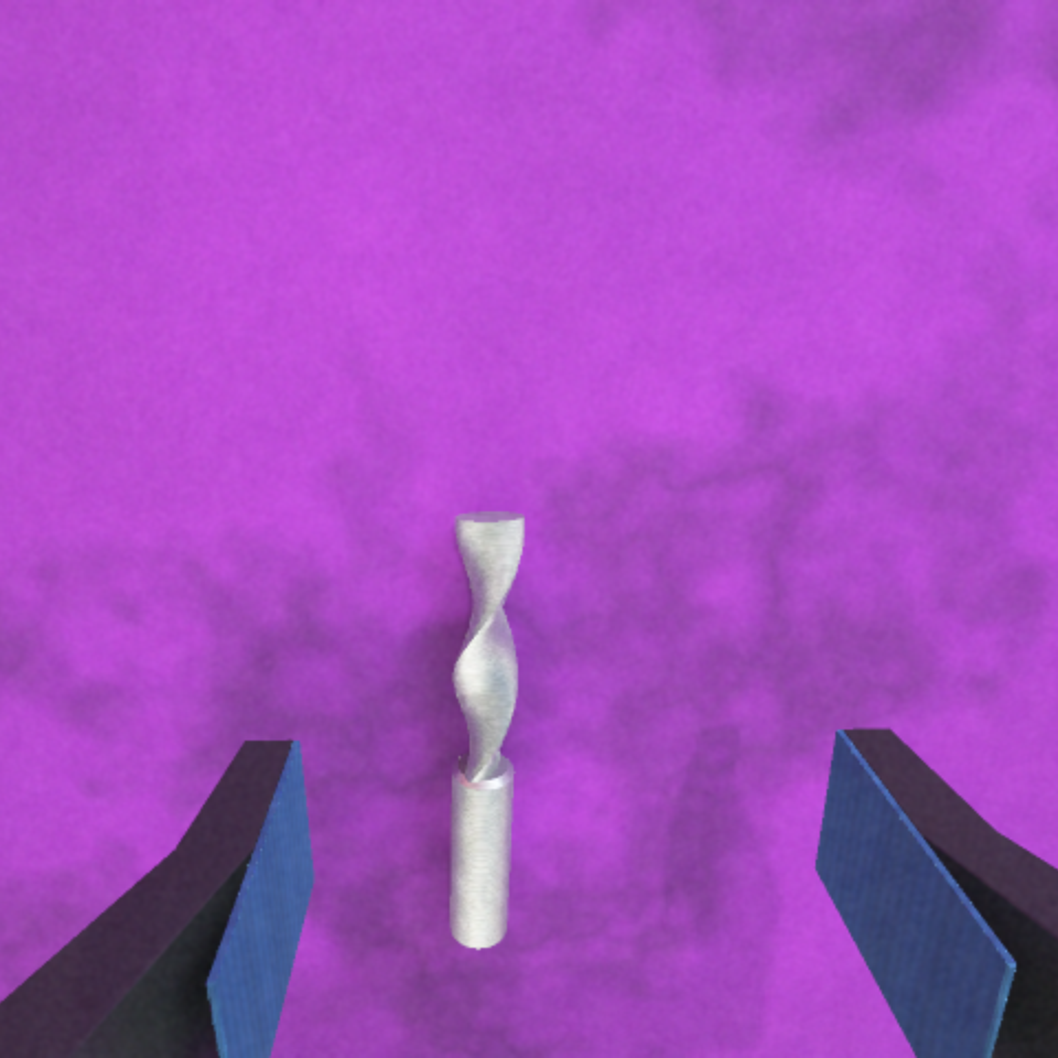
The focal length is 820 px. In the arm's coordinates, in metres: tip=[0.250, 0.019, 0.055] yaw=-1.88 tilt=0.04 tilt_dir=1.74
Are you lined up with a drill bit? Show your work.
Drill bit: pixel (488, 726)
Going straight down, the gripper lands at: (550, 652)
Offset right in the picture ≈ -0.010 m
Offset up in the picture ≈ -0.008 m
Picture right, in the arm's axes = (cos(yaw), sin(yaw)) = (cos(-1.88), sin(-1.88)) = (-0.304, -0.953)
Picture up, in the arm's axes = (-sin(yaw), cos(yaw)) = (0.953, -0.304)
Move = offset right × picture right + offset up × picture up = -0.010 × (-0.304, -0.953) + (-0.008) × (0.953, -0.304) = (-0.005, 0.012) m
Goal = tip + move = (0.250, 0.019) + (-0.005, 0.012) = (0.245, 0.031) m
Length of the move = √((-0.005)² + 0.012²) = 0.013 m
Lined up (within 0.02 m)? 0.013 < 0.02, so yes
